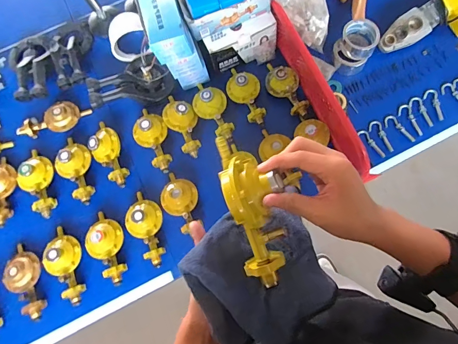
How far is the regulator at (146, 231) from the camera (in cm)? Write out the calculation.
Edge pixels: (141, 192), (145, 259)
Actual size ≈ 15.3 cm
Size in the image = √((145 − 141)² + (259 − 192)²) = 67 px
Focal length ≈ 340 px
Distance from the camera = focal length × actual size / size in the image = 340 × 15.3 / 67 = 77.6 cm
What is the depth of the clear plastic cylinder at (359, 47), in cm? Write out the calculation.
Edge pixels: (369, 19), (340, 73)
Actual size ≈ 15.4 cm
Size in the image = √((369 − 340)² + (73 − 19)²) = 61 px
Distance from the camera = focal length × actual size / size in the image = 340 × 15.4 / 61 = 85.8 cm
